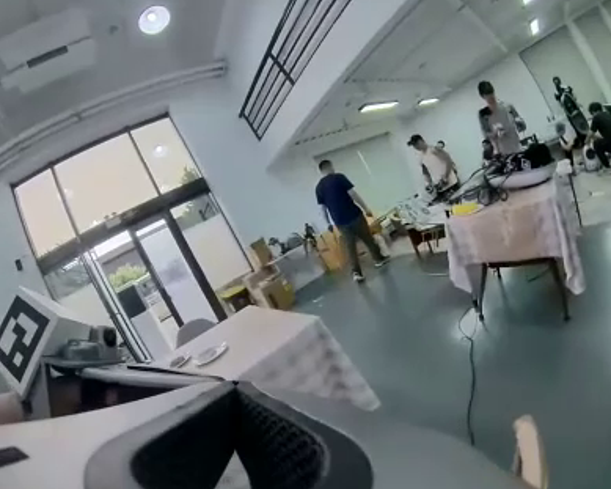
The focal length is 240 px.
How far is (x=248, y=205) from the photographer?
422.5 centimetres

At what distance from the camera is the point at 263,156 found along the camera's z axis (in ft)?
14.966

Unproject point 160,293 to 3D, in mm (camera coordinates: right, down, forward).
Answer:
(-2405, 809, 3412)

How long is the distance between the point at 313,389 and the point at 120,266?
392.6cm

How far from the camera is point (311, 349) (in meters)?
0.719

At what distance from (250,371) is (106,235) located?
4.051m

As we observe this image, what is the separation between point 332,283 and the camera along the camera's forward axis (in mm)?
3889

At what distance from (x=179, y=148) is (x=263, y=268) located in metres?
2.872

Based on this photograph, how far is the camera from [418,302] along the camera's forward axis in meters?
2.059

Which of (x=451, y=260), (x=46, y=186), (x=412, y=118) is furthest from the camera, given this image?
(x=412, y=118)

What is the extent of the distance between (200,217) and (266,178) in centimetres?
147.8

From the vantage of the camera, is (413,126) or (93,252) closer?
(93,252)

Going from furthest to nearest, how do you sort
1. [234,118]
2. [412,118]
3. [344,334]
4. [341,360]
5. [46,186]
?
[412,118], [234,118], [46,186], [344,334], [341,360]

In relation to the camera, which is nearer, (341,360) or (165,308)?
(341,360)

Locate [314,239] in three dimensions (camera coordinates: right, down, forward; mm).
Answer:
(161, -79, 4052)

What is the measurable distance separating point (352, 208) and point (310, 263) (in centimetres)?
153.7

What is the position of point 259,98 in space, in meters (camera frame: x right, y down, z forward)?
(-0.693, -2.645, 3.909)

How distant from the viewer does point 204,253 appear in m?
3.967

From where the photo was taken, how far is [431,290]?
84.74 inches

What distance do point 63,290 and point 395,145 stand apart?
7.516 metres

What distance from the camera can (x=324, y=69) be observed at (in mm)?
2776

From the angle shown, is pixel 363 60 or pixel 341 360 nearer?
pixel 341 360

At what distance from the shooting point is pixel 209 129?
4135mm
